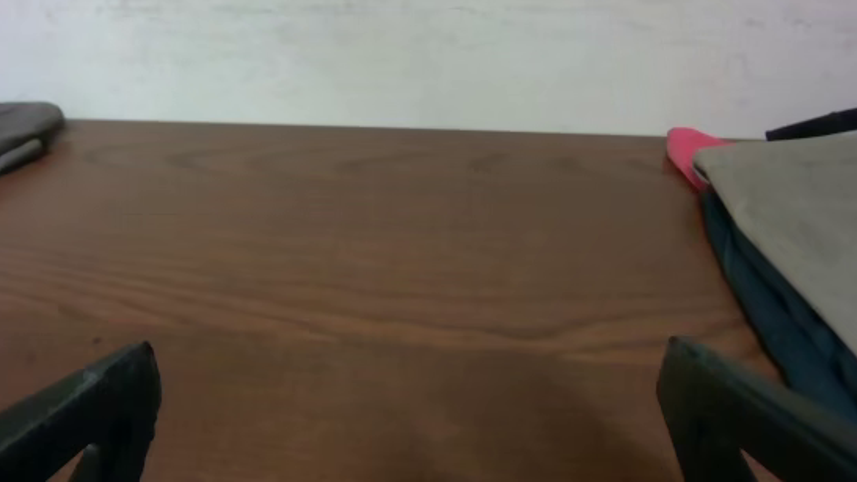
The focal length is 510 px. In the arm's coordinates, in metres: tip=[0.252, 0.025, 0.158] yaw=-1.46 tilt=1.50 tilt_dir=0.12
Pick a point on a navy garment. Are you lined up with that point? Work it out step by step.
Navy garment: at (823, 371)
Where the gripper would land if it went straight down: below the picture
Gap right in the picture ≈ 0.224 m
Gap up in the picture ≈ 0.135 m
Picture right, in the arm's axes = (cos(yaw), sin(yaw)) = (cos(-1.46), sin(-1.46)) = (0.111, -0.994)
Picture up, in the arm's axes = (-sin(yaw), cos(yaw)) = (0.994, 0.111)
Move = gap right × picture right + gap up × picture up = 0.224 × (0.111, -0.994) + 0.135 × (0.994, 0.111) = (0.159, -0.208) m
New position = tip + move = (0.252, 0.025) + (0.159, -0.208) = (0.411, -0.183) m
Length of the move = √(0.159² + (-0.208)²) = 0.262 m
Lined up (within 0.02 m)? 0.262 ≥ 0.02, so no
